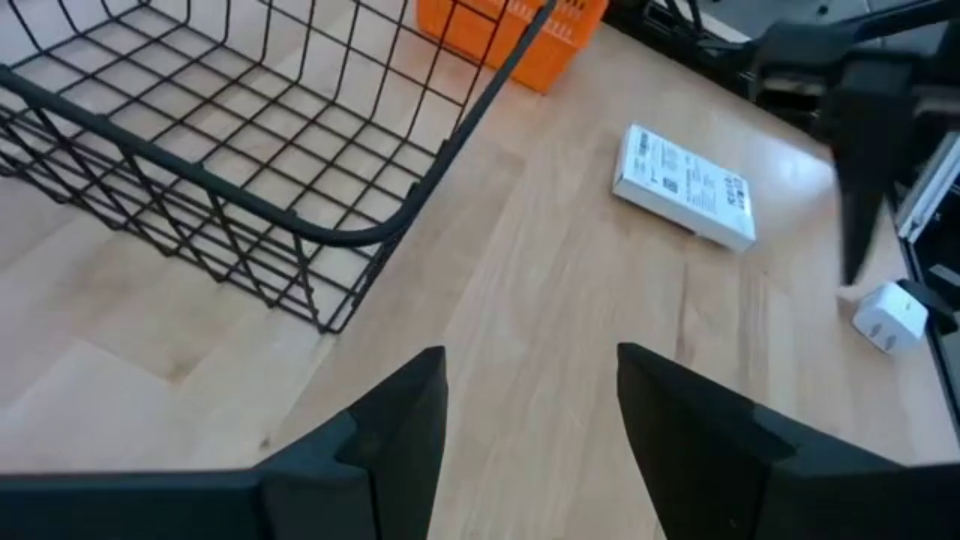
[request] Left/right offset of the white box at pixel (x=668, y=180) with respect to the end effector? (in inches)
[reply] right: 5.3 inches
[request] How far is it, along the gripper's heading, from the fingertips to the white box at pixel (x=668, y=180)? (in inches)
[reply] approx. 11.3 inches
